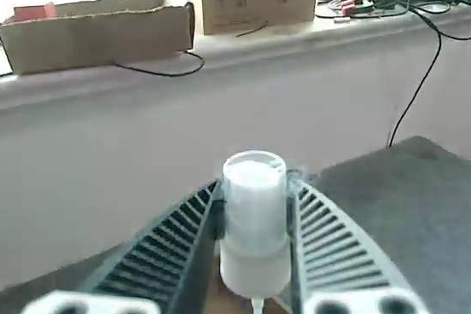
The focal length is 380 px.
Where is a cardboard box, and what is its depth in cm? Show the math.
Position in the image: (124, 29)
Edge pixels: (4, 45), (194, 20)
Size in the image = sqrt((194 - 4)^2 + (45 - 20)^2) = 192 px
Real size: about 18.9 cm
Depth = focal length * real size / size in the image = 380 * 18.9 / 192 = 37.4 cm
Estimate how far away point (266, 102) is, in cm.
58.8
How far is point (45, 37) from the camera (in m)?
0.382
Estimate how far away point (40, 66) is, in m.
0.395
